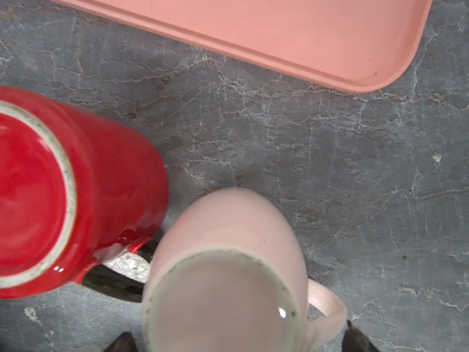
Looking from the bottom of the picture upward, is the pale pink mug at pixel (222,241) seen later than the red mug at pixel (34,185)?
No
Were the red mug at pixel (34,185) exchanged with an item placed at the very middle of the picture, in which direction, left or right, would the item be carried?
Left
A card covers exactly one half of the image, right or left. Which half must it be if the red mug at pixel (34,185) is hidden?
Left
